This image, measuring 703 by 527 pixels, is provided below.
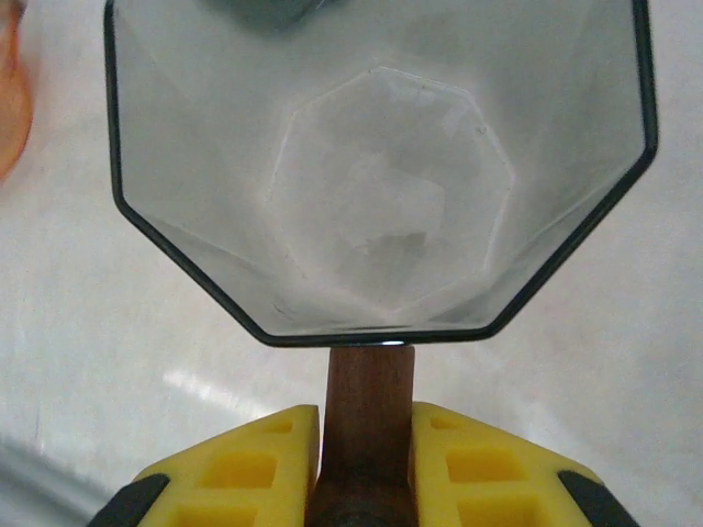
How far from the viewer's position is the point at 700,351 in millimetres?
174

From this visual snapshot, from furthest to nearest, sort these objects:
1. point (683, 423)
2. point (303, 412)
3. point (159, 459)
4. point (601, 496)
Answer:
point (159, 459) > point (683, 423) > point (303, 412) > point (601, 496)

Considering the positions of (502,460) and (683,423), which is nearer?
(502,460)

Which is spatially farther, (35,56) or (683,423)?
(35,56)

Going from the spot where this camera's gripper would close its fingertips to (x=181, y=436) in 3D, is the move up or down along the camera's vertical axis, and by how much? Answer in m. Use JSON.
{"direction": "down", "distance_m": 0.053}

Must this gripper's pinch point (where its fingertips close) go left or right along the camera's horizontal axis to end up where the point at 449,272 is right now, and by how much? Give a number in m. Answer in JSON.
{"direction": "right", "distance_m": 0.043}

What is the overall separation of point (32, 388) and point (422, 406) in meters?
0.25

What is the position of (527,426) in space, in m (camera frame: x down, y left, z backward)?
(0.070, -0.079, -0.186)

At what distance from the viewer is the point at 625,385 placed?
179 millimetres

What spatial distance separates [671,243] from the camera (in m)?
0.18

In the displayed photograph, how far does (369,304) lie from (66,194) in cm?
18.6

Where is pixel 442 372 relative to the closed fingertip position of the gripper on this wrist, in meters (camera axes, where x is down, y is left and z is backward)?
(0.014, -0.042, -0.103)

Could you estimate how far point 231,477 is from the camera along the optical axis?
2.63 inches

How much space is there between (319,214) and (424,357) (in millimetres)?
84

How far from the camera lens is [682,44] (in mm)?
182

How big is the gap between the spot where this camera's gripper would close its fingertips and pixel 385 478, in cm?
2.5

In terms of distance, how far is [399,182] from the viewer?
0.661 feet

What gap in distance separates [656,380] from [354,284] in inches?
5.22

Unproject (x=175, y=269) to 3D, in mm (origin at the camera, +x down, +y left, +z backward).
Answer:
(2, 90, -226)

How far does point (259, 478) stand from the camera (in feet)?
0.23

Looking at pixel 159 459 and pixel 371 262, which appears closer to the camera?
pixel 371 262

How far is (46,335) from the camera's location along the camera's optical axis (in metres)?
0.24

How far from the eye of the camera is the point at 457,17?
20.2 centimetres

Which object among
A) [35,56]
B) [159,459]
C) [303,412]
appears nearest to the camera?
[303,412]

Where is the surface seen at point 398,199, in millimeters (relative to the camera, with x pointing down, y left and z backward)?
(-31, -24, -201)

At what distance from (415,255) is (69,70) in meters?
0.23

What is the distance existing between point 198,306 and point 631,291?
202mm
